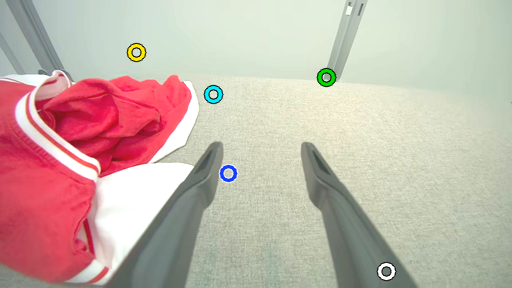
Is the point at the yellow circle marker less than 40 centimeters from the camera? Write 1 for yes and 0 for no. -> 0
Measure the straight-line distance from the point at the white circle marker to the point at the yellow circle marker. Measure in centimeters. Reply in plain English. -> distance from the point at the white circle marker to the point at the yellow circle marker is roughly 83.4 centimeters
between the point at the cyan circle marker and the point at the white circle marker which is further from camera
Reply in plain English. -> From the camera's viewpoint, the farther of the point at the cyan circle marker and the point at the white circle marker is the point at the cyan circle marker.
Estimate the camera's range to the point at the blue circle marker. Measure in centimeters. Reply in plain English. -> The range from the camera to the point at the blue circle marker is 21.2 centimeters.
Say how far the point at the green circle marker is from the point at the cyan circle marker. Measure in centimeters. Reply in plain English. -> The distance of the point at the green circle marker from the point at the cyan circle marker is about 57.8 centimeters.
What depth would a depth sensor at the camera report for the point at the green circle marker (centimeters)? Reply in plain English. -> From where the picture was taken, the point at the green circle marker is about 76.7 centimeters away.
